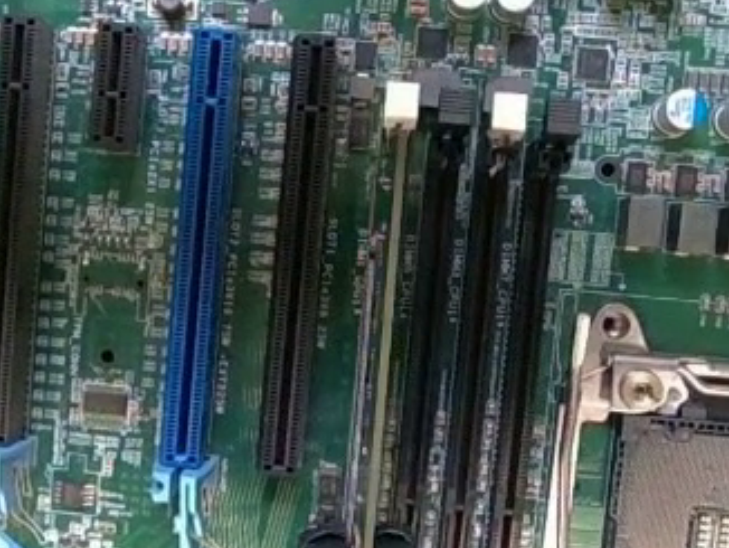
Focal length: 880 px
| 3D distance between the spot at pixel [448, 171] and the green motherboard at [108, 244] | 0.074 m |
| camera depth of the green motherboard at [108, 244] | 0.188 m |
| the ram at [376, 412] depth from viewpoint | 0.184 m |
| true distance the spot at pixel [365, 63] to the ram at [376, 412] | 0.073 m |
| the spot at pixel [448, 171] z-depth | 0.185 m |
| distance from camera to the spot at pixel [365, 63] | 0.188 m |
